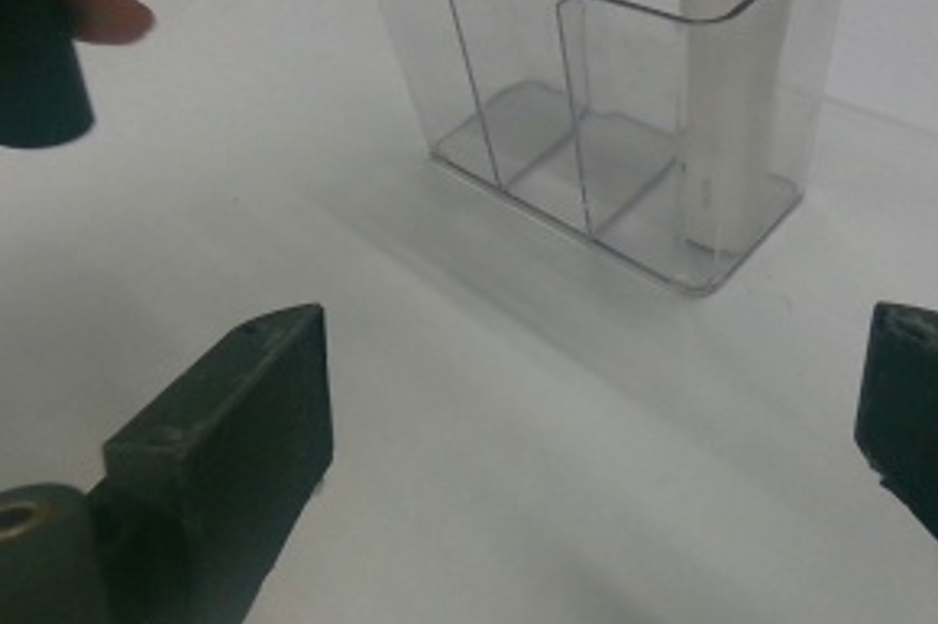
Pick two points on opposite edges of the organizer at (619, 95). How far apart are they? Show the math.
Physical size ≈ 13.0 cm
Edges: (415, 103), (819, 103)
Apparent size = 819 - 415 = 404 px
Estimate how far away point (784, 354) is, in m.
0.186
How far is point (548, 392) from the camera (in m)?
0.191
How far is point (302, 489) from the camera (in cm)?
8.6
